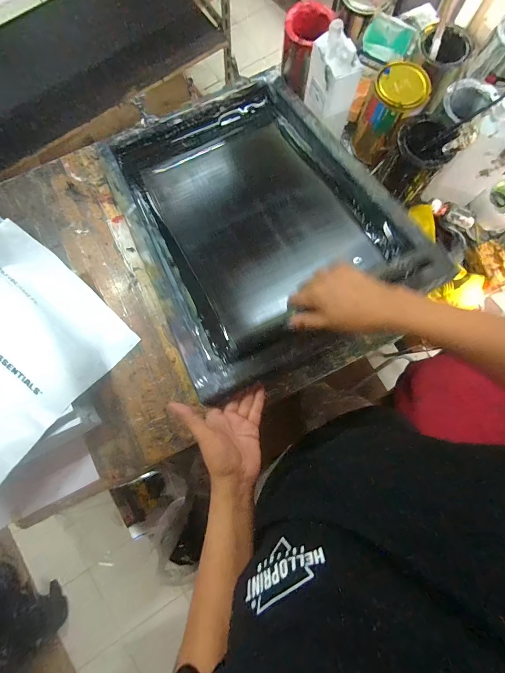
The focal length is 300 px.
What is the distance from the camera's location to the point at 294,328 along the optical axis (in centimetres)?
41.4

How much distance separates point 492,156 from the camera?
541 millimetres

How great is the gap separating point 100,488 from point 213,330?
1.379 ft

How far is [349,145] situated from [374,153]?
6.3 cm

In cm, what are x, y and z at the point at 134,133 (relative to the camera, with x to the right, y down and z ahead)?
(-26.9, -46.4, 69.5)

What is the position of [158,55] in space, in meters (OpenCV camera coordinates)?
(-0.399, -1.189, 1.287)

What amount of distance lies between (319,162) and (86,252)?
21.87 inches

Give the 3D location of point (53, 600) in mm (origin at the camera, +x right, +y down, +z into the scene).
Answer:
(-885, 1173, 1349)

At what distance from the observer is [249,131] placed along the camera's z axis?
0.720 meters

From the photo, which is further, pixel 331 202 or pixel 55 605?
pixel 55 605

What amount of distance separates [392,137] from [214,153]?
377 millimetres

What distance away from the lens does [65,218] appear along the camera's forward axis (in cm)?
71.1

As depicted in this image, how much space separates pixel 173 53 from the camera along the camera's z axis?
1.287 m

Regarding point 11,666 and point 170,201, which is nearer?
point 170,201

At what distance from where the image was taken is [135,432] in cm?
62.7

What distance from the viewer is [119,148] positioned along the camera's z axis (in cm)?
69.5

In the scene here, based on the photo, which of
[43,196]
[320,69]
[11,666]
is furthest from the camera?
[11,666]

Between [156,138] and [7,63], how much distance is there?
105.4 centimetres

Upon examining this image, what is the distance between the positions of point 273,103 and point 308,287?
0.577m

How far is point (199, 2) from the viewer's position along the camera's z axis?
1.220 meters

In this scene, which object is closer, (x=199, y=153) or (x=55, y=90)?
(x=199, y=153)

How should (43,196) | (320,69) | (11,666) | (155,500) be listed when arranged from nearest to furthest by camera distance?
1. (320,69)
2. (43,196)
3. (155,500)
4. (11,666)

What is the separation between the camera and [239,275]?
0.572 metres
